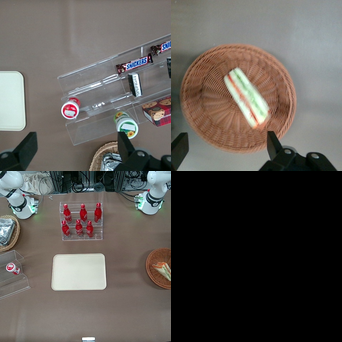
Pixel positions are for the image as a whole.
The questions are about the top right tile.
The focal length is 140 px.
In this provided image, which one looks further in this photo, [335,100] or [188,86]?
[335,100]

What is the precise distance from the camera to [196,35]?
357 millimetres

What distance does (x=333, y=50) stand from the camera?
357mm

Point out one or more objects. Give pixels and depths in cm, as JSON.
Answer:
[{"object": "sandwich", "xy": [246, 98], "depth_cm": 29.3}, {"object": "basket", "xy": [204, 107], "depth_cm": 39.1}]

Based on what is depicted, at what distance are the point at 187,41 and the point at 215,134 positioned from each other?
0.889 ft

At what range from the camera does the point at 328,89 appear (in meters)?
0.383

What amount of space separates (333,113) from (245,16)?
1.153ft

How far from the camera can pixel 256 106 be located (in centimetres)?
28.3

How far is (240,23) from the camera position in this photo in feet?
1.139

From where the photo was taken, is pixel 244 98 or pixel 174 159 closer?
pixel 174 159

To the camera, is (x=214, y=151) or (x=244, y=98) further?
(x=214, y=151)

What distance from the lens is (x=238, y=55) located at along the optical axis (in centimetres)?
33.6

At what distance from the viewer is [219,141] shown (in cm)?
38.4

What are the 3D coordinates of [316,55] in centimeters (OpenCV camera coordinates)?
(15.1, -7.7, 36.1)

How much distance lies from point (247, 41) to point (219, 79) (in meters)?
0.124

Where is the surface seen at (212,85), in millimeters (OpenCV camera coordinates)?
(-123, 1, 376)

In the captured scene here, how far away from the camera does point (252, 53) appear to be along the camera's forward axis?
12.26 inches

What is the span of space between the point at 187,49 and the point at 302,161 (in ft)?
1.242
